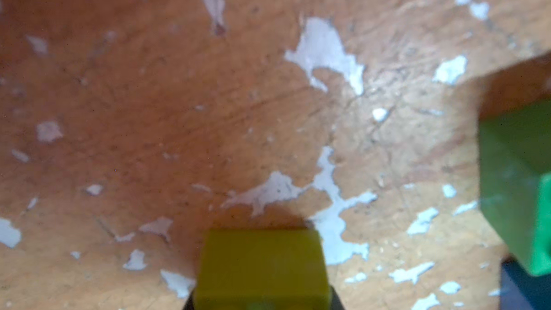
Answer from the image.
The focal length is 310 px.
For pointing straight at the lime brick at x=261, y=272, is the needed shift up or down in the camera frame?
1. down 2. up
2. up
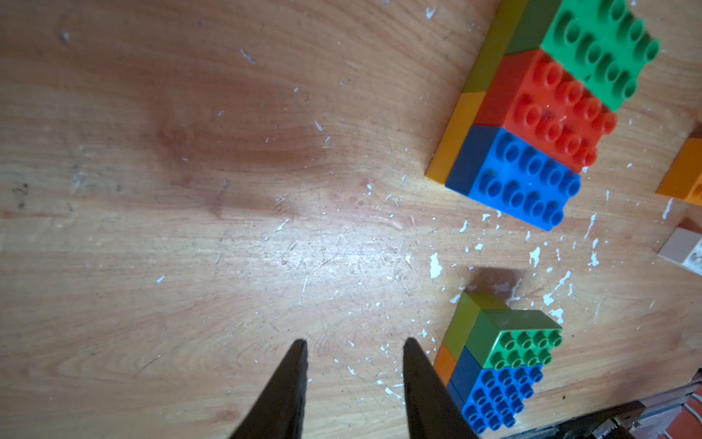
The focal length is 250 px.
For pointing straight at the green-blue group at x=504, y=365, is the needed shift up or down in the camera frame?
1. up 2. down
2. down
